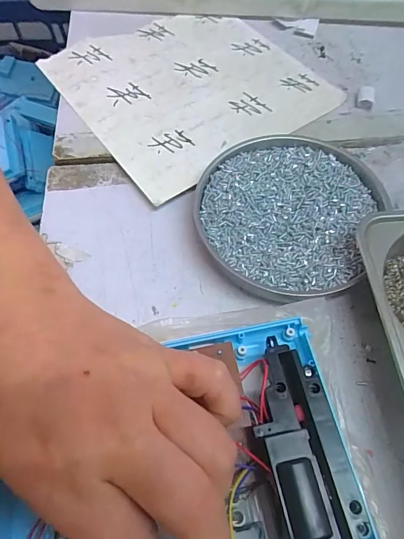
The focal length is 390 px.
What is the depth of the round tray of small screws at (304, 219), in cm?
28.7
